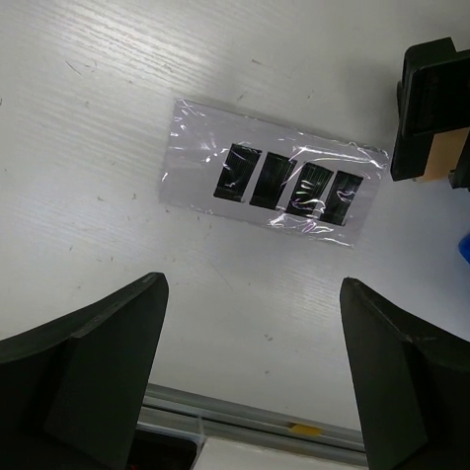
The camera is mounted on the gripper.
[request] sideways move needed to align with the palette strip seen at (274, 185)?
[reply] Right: 1.1 cm.
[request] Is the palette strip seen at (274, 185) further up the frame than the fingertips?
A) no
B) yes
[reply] B) yes
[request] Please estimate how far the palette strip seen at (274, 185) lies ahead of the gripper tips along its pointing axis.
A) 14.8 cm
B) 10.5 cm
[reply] A) 14.8 cm
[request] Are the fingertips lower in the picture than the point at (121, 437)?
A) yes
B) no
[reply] B) no
